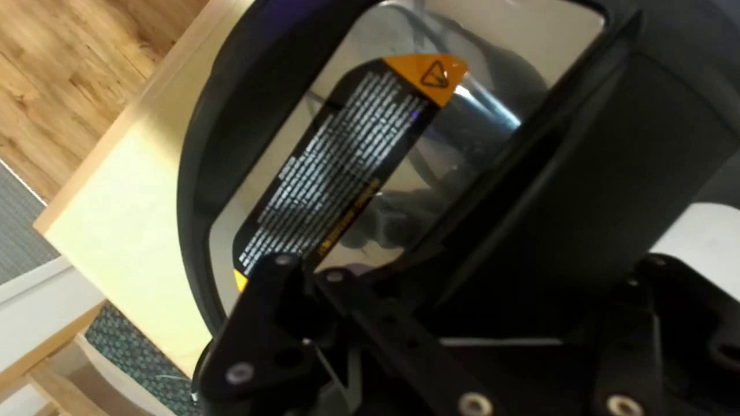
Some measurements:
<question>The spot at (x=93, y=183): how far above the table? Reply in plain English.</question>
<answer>Its height is 0.000 m.</answer>
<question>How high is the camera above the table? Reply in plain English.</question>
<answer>It's 0.426 m up.</answer>
